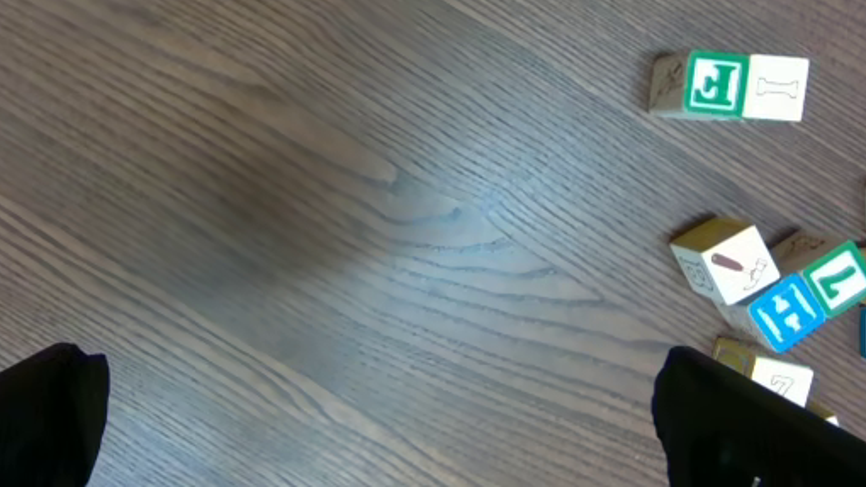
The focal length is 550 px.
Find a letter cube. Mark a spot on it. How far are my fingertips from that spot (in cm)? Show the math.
Where the fingertips would meet: pixel (355, 378), depth ≈ 9.5 cm
Letter cube: pixel (722, 251), depth ≈ 27.0 cm
Ahead = object depth − fingertip depth = 27.0 − 9.5 = 17.5 cm
Right of the fingertips ≈ 17.9 cm
Down from the fingertips ≈ 0.0 cm
Total distance = √(ahead² + right² + down²) = √(17.5² + 17.9² + 0.0²) = 25.0 cm
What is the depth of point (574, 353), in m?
0.304
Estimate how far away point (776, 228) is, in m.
0.302
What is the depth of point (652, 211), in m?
0.300
